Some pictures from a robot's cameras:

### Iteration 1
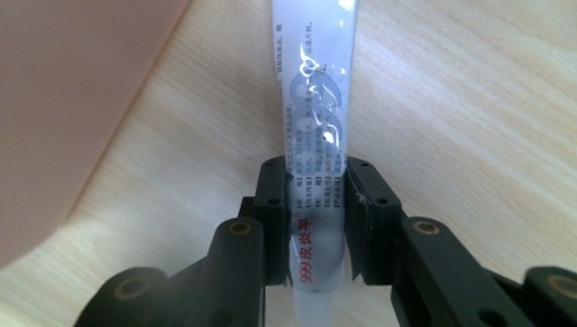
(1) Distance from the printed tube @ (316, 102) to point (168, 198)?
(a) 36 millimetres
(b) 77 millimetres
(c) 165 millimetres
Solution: (b)
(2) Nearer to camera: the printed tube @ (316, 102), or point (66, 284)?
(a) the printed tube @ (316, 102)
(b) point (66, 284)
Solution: (a)
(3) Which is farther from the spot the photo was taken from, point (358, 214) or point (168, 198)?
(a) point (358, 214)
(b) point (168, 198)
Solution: (b)
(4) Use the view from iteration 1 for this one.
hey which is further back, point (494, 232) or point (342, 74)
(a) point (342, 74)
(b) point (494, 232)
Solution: (b)
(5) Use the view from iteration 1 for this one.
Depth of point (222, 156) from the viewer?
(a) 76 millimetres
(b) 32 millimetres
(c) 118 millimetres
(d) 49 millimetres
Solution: (c)

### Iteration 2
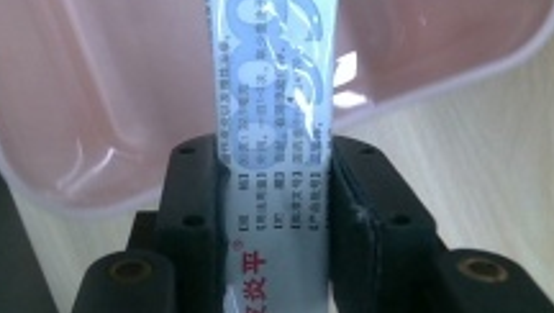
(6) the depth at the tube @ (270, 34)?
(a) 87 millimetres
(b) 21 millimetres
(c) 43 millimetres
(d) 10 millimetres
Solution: (a)

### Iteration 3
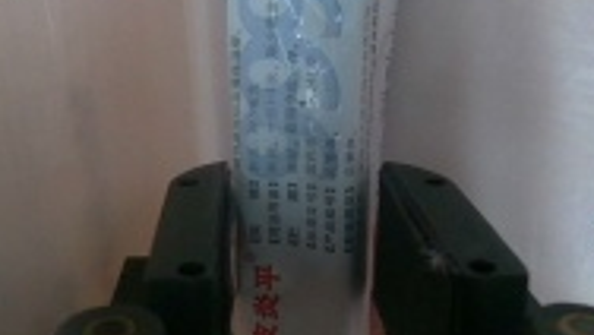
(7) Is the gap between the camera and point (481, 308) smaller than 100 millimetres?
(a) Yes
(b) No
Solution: (a)
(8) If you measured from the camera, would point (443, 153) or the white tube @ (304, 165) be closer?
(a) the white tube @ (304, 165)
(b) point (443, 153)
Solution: (a)
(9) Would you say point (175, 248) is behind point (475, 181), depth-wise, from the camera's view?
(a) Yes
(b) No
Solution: (b)
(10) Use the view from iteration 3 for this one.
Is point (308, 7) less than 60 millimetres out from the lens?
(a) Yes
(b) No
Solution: (b)

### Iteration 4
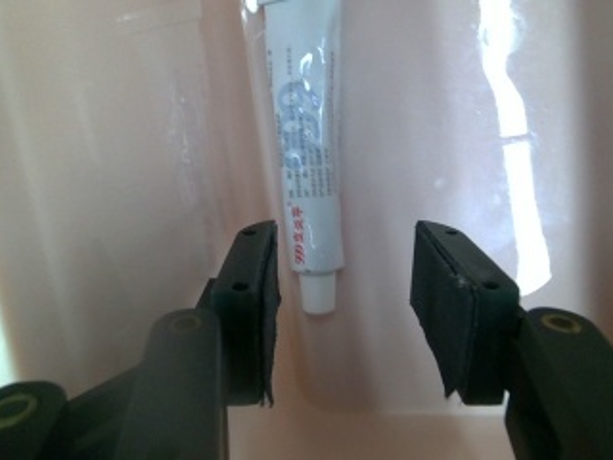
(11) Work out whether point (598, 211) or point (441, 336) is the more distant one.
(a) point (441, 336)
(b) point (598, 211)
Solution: (b)
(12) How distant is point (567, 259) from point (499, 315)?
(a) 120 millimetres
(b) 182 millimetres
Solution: (a)
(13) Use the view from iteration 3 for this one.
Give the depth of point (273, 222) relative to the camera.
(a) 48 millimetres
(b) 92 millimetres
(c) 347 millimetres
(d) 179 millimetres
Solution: (b)
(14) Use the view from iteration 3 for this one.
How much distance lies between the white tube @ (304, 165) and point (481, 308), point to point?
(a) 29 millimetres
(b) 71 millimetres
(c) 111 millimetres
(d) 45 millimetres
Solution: (a)
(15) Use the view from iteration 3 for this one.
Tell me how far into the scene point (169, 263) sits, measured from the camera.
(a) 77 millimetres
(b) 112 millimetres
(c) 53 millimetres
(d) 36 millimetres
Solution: (a)
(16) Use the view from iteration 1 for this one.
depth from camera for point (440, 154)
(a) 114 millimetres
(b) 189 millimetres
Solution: (a)
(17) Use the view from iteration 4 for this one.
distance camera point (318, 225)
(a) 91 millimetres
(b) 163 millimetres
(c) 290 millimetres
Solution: (b)
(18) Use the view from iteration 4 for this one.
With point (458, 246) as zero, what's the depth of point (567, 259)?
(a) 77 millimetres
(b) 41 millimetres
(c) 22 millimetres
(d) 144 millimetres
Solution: (a)
